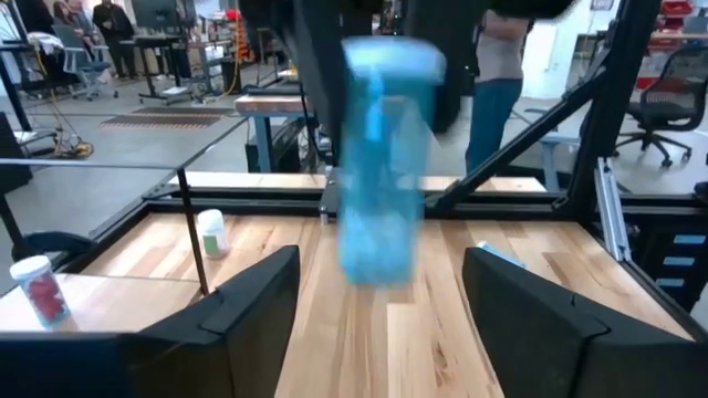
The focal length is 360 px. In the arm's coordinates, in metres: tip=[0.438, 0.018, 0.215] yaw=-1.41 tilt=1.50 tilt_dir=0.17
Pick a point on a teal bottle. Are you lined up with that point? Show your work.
Teal bottle: pixel (383, 166)
Where the gripper would land, going straight down: (389, 264)
Error right in the picture ≈ -0.002 m
Error up in the picture ≈ 0.009 m
Picture right, in the arm's axes = (cos(yaw), sin(yaw)) = (cos(-1.41), sin(-1.41)) = (0.160, -0.987)
Picture up, in the arm's axes = (-sin(yaw), cos(yaw)) = (0.987, 0.160)
Move = error right · picture right + error up · picture up = -0.002 · (0.160, -0.987) + 0.009 · (0.987, 0.160) = (0.009, 0.003) m
Goal = tip + move = (0.438, 0.018) + (0.009, 0.003) = (0.447, 0.021) m
Distance to move = √(0.009² + 0.003²) = 0.009 m
Lined up (within 0.02 m)? 0.009 < 0.02, so yes
